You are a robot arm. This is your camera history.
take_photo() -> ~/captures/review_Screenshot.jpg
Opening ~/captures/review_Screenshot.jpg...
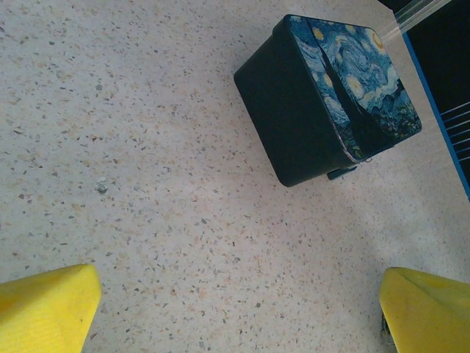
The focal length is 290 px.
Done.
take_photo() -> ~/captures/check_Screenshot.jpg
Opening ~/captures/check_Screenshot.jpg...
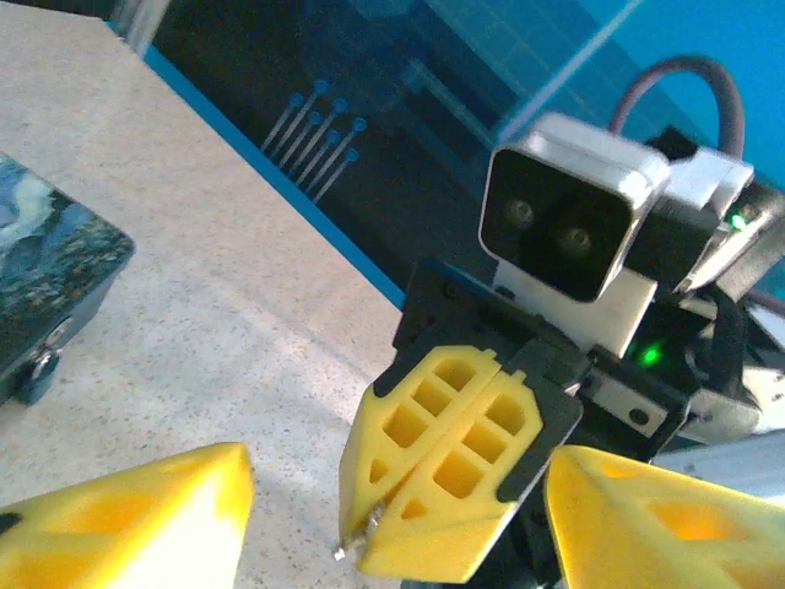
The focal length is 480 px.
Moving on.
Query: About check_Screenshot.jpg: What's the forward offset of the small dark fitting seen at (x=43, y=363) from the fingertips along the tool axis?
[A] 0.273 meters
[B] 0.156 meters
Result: B
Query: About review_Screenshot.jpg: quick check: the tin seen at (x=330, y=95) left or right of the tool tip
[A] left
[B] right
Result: B
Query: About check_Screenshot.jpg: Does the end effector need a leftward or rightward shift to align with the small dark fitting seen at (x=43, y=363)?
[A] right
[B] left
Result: B
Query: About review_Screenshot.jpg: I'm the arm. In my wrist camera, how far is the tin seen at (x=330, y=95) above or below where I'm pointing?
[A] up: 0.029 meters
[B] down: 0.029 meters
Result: A
